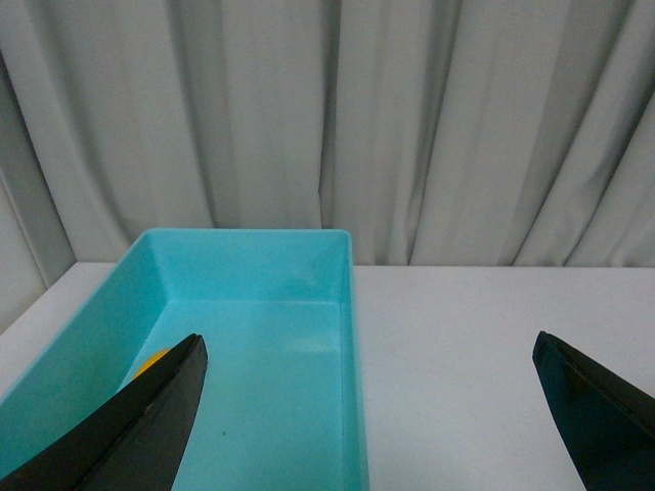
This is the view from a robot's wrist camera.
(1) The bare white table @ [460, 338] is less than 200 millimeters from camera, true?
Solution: no
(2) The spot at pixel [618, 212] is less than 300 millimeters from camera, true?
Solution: no
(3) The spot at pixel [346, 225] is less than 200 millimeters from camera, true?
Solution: no
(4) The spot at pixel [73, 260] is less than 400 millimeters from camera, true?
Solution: no
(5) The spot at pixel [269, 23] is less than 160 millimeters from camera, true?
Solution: no
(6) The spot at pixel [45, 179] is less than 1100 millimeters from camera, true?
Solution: yes
